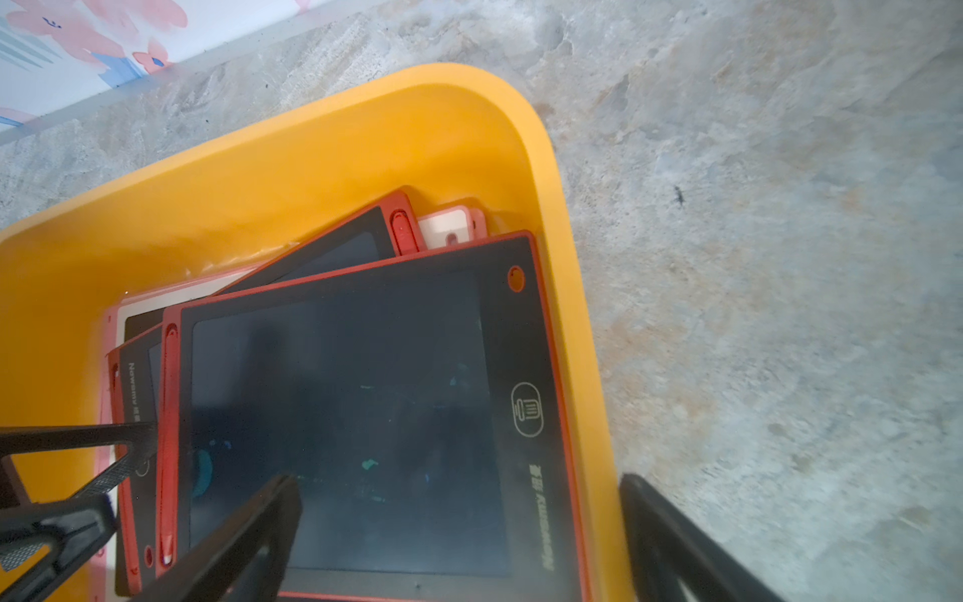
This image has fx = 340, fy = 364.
The z-distance from the camera to the pale pink tablet seen at [450, 229] is 17.2 cm.
In the left-right direction, the pale pink tablet seen at [450, 229] is displaced from the claw by 0.8 cm left.
Aiming the end effector at the pale pink tablet seen at [450, 229] requires, in the camera image, a move up.
